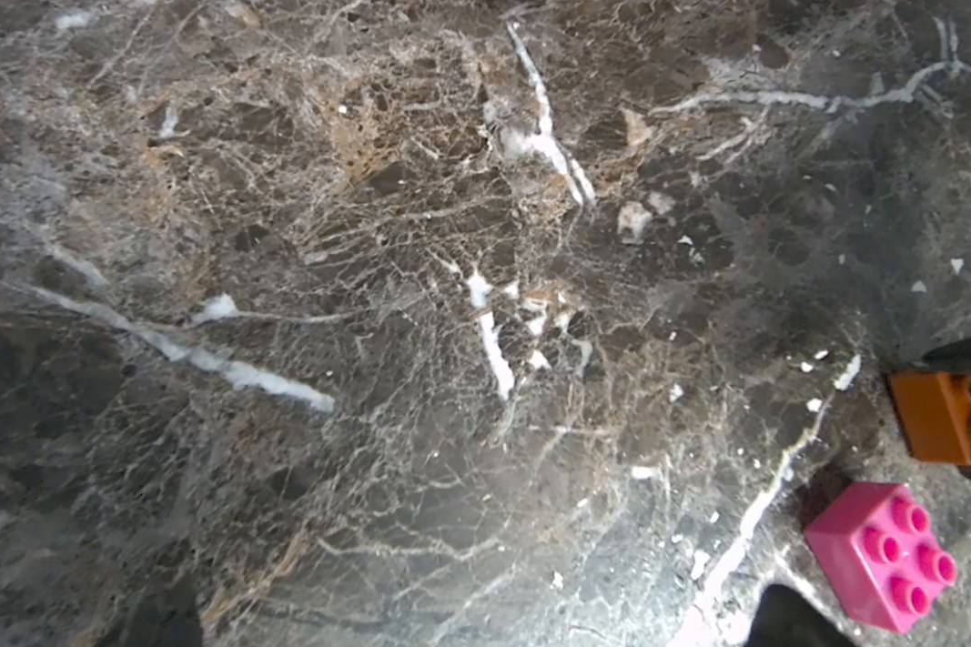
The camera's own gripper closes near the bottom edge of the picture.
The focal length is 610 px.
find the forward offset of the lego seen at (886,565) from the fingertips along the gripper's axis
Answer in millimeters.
Roughly 73 mm ahead of the tips.

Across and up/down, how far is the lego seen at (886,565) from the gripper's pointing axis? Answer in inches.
Go 5.4 in right and 3.2 in down.

